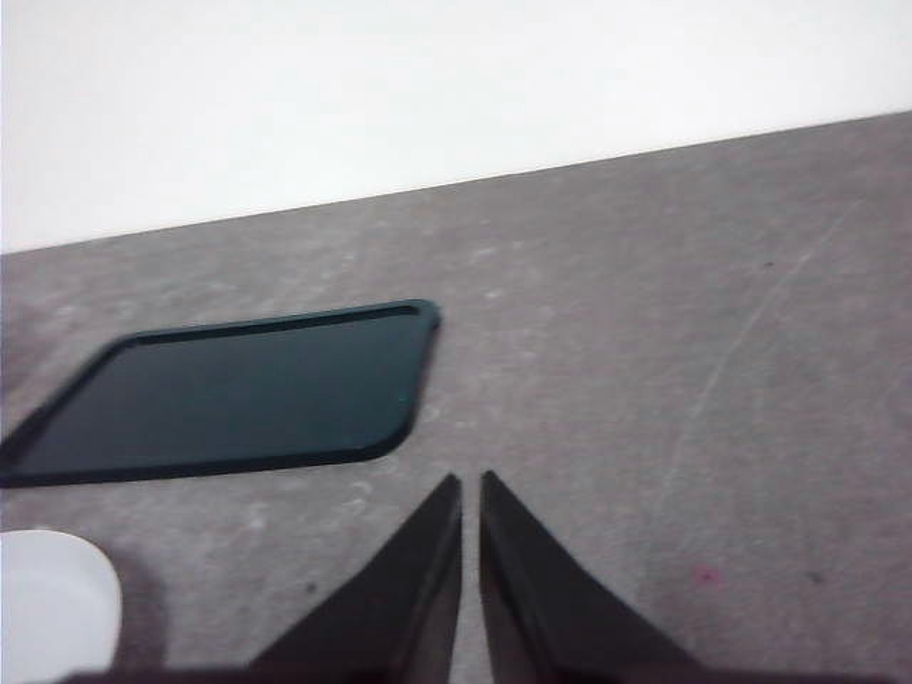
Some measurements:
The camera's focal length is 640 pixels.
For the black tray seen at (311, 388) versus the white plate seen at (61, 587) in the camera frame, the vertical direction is up.
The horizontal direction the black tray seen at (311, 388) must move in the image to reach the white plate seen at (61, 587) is left.
